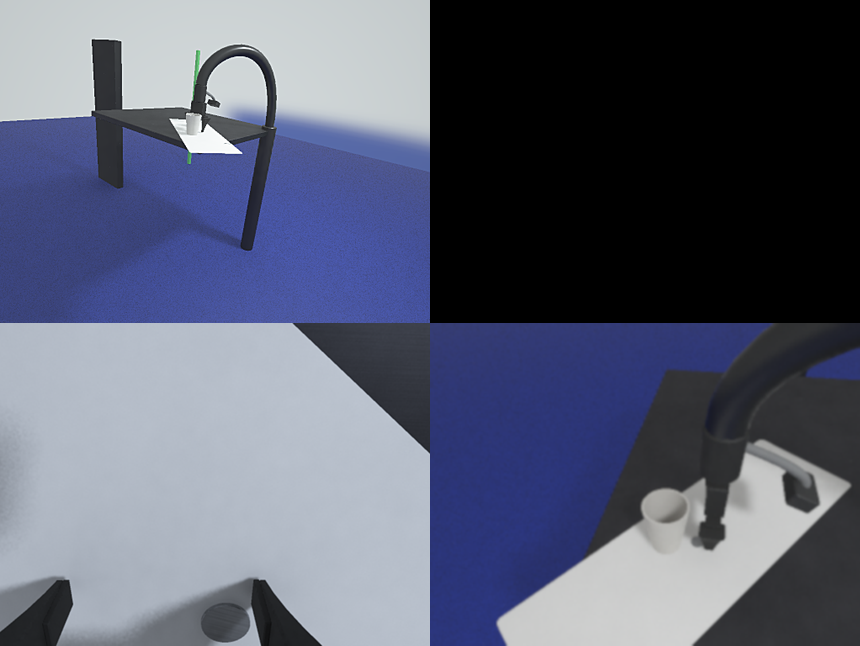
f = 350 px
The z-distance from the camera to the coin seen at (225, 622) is 6 inches.
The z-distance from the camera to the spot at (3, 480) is 5 inches.
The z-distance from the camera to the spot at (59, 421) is 5 inches.
